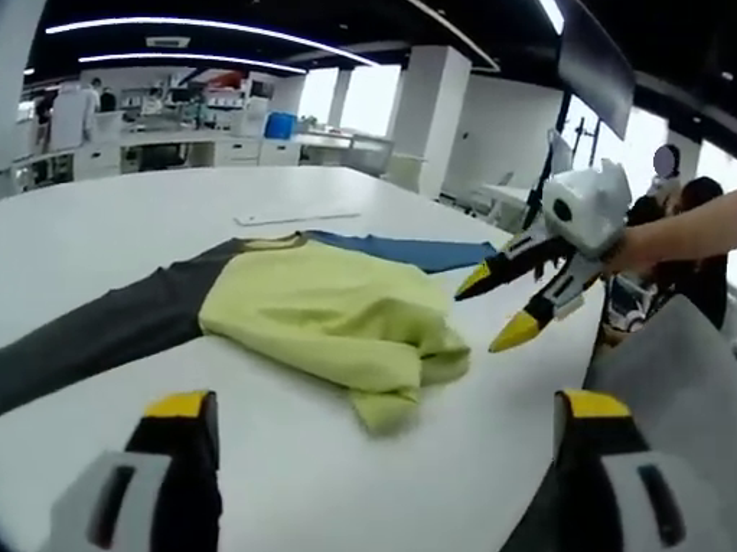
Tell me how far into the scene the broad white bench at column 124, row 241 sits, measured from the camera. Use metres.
0.384 m.

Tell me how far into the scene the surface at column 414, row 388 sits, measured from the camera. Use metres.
0.227 m.

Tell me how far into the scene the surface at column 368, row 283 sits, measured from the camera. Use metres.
0.416 m.

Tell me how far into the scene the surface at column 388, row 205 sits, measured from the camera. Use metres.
0.865 m.

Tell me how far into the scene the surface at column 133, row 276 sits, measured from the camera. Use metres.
0.316 m.

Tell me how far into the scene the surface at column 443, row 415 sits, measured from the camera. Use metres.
0.242 m.

